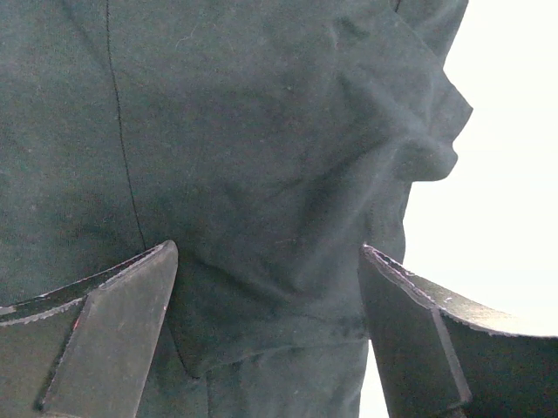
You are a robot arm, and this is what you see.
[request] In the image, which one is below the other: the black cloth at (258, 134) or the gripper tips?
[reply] the gripper tips
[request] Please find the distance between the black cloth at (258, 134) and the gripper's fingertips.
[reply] 2.2 in
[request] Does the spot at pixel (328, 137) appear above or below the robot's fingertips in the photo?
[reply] above
